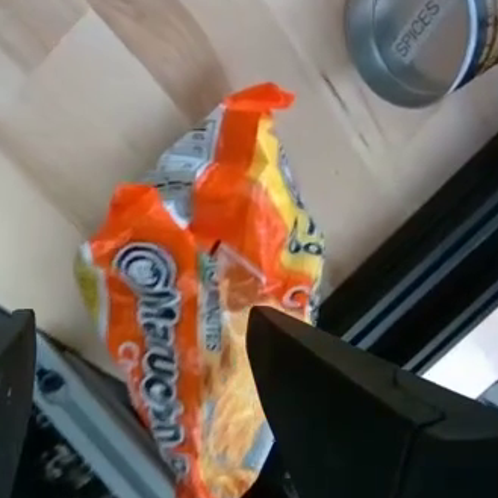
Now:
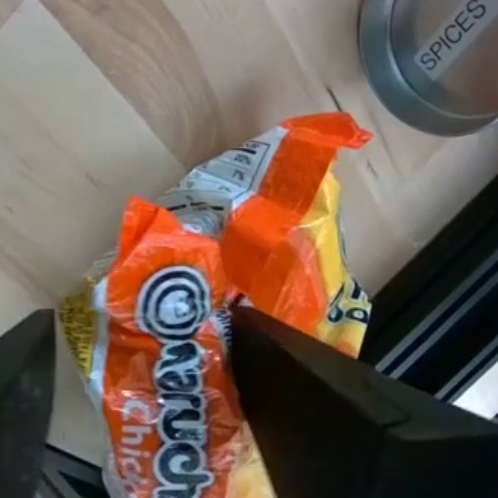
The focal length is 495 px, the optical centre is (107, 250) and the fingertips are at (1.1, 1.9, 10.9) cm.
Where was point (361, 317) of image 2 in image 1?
[315, 250]
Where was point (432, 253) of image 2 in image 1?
[422, 216]
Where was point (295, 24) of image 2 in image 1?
[294, 24]
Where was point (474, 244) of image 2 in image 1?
[460, 206]
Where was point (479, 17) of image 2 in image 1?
[434, 14]
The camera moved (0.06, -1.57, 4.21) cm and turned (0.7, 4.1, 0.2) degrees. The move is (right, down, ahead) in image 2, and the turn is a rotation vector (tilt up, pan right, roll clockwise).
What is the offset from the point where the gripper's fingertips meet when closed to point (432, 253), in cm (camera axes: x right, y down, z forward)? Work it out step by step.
Match in image 1: (422, 216)
Lens distortion: small
Corrected for the turn = (422, 216) rotated by (-0.7, -4.1, -0.2) degrees = (374, 222)
Parallax in x = 374 − 432 = -58 px
Pixels from centre = 374 − 107 = 267 px
Depth = (focal length × move right − pixels from centre × move ahead) / parallax = (495 × 0.06 − 267 × 4.21) / (-58) = (29.7 − 1124.07) / (-58) = -1094.37 / (-58) = 18.9 cm
Right of the camera ≈ 12.6 cm
Down from the camera ≈ 0.1 cm
Offset = (right, down, depth) − fingertips = (12.6, 0.1, 18.9) − (1.1, 1.9, 10.9) = (11.5, -1.8, 8.0) cm
Between the fingers? no
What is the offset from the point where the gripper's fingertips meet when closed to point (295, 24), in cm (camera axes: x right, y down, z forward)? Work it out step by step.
Match in image 1: (294, 24)
Lens distortion: small
Corrected for the turn = (294, 24) rotated by (-0.7, -4.1, -0.2) degrees = (253, 36)
Parallax in x = 253 − 295 = -42 px
Pixels from centre = 253 − 107 = 146 px
Depth = (focal length × move right − pixels from centre × move ahead) / parallax = (495 × 0.06 − 146 × 4.21) / (-42) = (29.7 − 614.66) / (-42) = -584.96 / (-42) = 13.9 cm
Right of the camera = (x − centre x) × depth / focal length = (295 − 107) × 13.9 / 495 = 5.3 cm
Down from the camera = (y − centre y) × depth / focal length = (24 − 250) × 13.9 / 495 = -6.3 cm
Offset = (right, down, depth) − fingertips = (5.3, -6.3, 13.9) − (1.1, 1.9, 10.9) = (4.2, -8.2, 3.0) cm
Between the fingers? no
